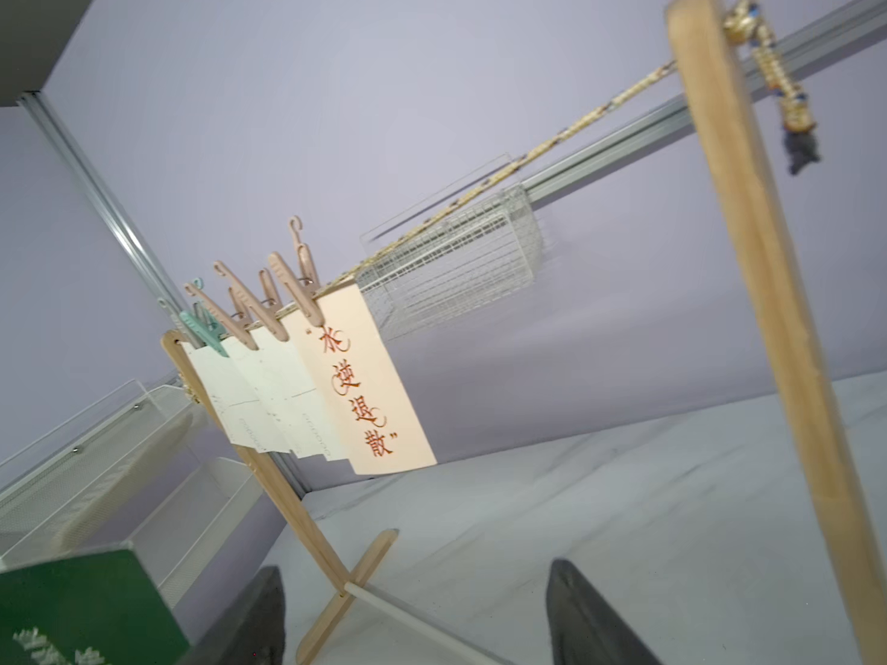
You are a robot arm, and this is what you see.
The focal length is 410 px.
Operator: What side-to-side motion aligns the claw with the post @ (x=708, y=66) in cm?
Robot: 8.8 cm to the right.
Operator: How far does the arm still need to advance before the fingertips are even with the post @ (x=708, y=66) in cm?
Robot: 8.3 cm.
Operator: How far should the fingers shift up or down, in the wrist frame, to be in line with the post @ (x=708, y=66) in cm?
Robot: 10.5 cm up.
